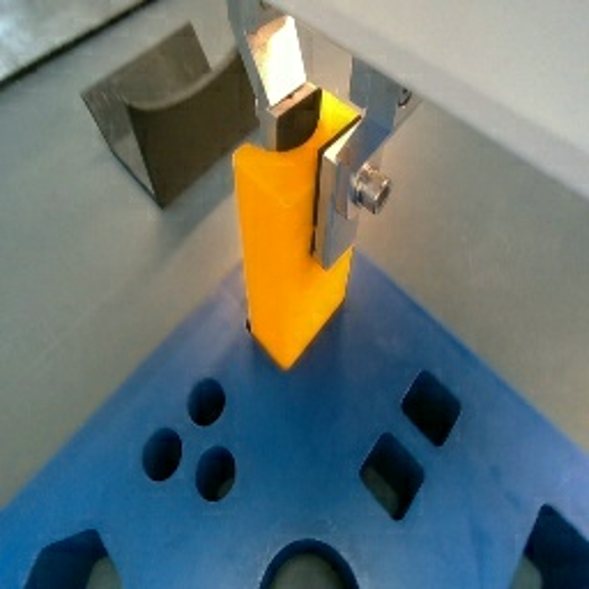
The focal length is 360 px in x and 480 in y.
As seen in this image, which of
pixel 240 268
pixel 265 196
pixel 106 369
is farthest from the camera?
pixel 106 369

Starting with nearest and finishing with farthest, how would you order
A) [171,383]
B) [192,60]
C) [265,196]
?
1. [265,196]
2. [171,383]
3. [192,60]

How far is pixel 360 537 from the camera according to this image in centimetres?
15.1

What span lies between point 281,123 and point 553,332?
23.0 cm

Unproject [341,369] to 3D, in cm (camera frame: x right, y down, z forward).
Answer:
(2.7, 2.7, 18.3)

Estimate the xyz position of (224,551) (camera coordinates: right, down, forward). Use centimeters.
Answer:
(-2.6, 7.9, 14.9)

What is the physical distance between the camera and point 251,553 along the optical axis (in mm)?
149

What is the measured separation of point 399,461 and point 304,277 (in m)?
0.09

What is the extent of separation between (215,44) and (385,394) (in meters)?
0.36

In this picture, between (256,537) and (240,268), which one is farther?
(240,268)

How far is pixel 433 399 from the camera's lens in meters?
0.19

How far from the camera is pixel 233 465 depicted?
0.18 metres

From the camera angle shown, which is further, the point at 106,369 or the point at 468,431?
the point at 106,369

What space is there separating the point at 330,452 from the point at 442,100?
128mm

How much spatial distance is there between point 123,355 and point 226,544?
0.445 ft

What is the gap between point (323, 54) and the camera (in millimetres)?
389

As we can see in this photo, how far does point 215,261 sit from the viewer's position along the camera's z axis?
27.5 centimetres

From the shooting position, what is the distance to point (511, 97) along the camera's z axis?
0.06 meters

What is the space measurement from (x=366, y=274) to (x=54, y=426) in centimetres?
20.5

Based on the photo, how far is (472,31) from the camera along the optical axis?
0.06 m

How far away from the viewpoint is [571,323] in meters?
0.25

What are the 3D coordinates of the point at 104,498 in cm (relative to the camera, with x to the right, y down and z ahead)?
(-8.1, 6.7, 15.9)

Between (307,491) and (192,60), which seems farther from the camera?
(192,60)
